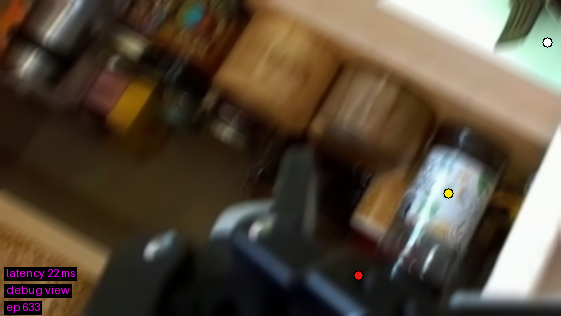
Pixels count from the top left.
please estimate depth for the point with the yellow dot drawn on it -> 0.461 meters from the camera.
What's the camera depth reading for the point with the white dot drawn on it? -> 0.722 meters from the camera.
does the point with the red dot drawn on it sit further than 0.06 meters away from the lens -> yes
